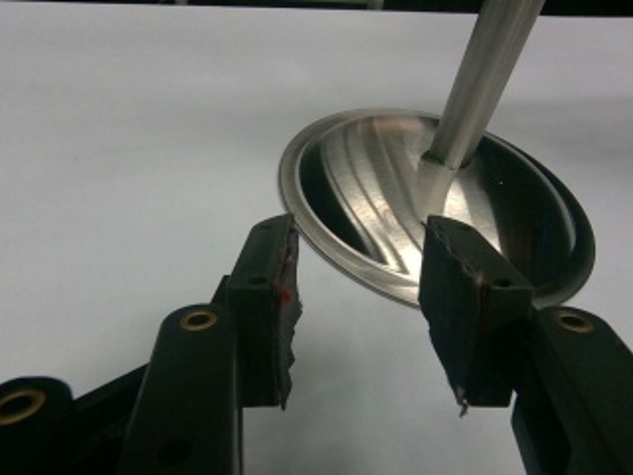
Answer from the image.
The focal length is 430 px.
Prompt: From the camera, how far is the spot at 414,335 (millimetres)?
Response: That's 145 millimetres.

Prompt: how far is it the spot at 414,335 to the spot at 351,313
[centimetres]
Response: Looks like 2.3 centimetres.

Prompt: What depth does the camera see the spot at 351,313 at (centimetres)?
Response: That's 14.8 centimetres.

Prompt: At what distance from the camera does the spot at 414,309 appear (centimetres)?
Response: The depth is 15.3 centimetres.

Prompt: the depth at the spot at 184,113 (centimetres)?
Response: It's about 22.5 centimetres away.

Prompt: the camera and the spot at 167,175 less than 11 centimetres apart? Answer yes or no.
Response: no

